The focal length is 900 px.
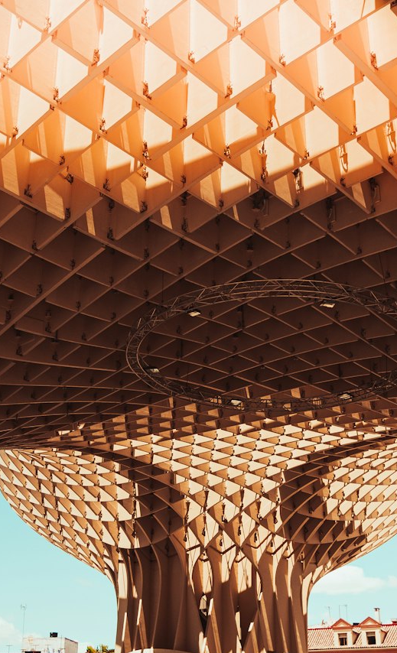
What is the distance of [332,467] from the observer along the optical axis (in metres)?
50.7

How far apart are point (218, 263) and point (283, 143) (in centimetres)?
708

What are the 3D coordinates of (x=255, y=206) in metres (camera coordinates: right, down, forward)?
(1.52, -3.24, 24.04)

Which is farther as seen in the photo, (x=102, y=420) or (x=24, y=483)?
(x=24, y=483)

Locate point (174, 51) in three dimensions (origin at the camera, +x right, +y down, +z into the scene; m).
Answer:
(-0.48, -5.55, 17.95)

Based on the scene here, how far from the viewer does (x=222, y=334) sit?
31.9 metres

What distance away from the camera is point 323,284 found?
27.3 metres

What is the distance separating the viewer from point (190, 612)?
2075 inches

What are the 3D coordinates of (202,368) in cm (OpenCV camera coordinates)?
(15, 164, 3520)

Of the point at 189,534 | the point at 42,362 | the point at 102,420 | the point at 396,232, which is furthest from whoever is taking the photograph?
the point at 189,534

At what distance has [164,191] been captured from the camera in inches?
897

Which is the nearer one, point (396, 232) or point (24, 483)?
point (396, 232)

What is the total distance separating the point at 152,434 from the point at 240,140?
25.9 m

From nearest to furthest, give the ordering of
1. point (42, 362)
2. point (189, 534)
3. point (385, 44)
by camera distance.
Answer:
point (385, 44)
point (42, 362)
point (189, 534)

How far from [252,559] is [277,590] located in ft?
12.6

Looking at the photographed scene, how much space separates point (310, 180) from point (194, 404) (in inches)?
734

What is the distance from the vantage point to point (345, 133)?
2021 centimetres

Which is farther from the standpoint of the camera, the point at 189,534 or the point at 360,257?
the point at 189,534

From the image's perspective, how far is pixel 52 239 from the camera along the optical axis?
23991 millimetres

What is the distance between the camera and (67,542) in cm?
6098

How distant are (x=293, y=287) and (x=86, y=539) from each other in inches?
1379

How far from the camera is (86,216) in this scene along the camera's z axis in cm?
2352

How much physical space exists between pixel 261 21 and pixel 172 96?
3.03 m
